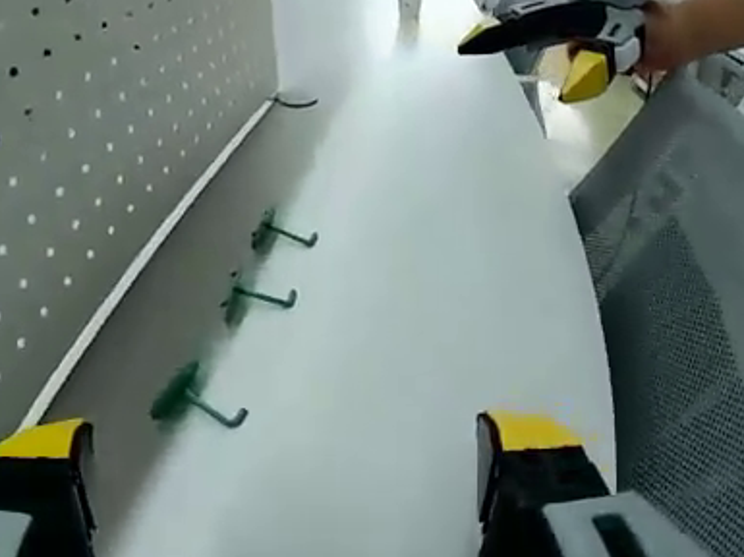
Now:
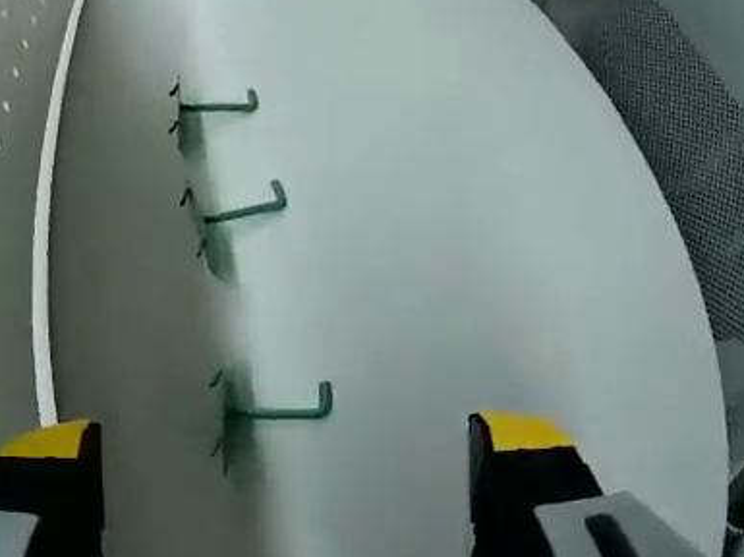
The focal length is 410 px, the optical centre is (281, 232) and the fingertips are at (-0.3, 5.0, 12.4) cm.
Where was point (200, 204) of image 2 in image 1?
[241, 281]
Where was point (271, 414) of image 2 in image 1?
[203, 406]
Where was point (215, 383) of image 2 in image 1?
[185, 371]
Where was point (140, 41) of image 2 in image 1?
[270, 171]
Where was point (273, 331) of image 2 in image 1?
[236, 366]
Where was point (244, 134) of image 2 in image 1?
[294, 257]
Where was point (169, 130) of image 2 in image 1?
[252, 234]
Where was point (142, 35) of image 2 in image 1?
[274, 168]
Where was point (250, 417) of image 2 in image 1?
[190, 400]
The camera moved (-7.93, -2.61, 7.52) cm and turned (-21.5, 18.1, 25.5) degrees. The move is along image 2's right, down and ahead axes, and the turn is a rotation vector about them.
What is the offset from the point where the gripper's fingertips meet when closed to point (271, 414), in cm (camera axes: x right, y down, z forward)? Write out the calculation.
Match in image 1: (203, 406)
Lens distortion: large, but it has little effect on this depth
With the camera's turn undone = (203, 406) rotated by (21.5, -18.1, -25.5) degrees = (126, 298)
Parallax in x = 126 - 271 = -145 px
Pixels from centre = 126 - 281 = -155 px
Depth = (focal length * move right - pixels from centre * move ahead) / parallax = (410 * (-7.93) - (-155) * 7.52) / (-145) = (-3251.3 - (-1165.6)) / (-145) = -2085.7 / (-145) = 14.4 cm
Right of the camera: about -0.4 cm
Down from the camera: about 6.8 cm
Offset = (right, down, depth) - fingertips = (-0.4, 6.8, 14.4) - (-0.3, 5.0, 12.4) = (-0.1, 1.8, 2.0) cm
If I closed now, would that point be between the fingertips? no
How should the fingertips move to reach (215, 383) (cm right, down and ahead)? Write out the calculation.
Match in image 1: (185, 371)
Lens distortion: small
With the camera's turn undone = (185, 371) rotated by (21.5, -18.1, -25.5) degrees = (90, 280)
Parallax in x = 90 - 215 = -125 px
Pixels from centre = 90 - 281 = -191 px
Depth = (focal length * move right - pixels from centre * move ahead) / parallax = (410 * (-7.93) - (-191) * 7.52) / (-125) = (-3251.3 - (-1436.32)) / (-125) = -1814.98 / (-125) = 14.5 cm
Right of the camera: about -2.5 cm
Down from the camera: about 5.7 cm
Offset = (right, down, depth) - fingertips = (-2.5, 5.7, 14.5) - (-0.3, 5.0, 12.4) = (-2.2, 0.7, 2.1) cm
If I closed now, would that point be between the fingertips? no
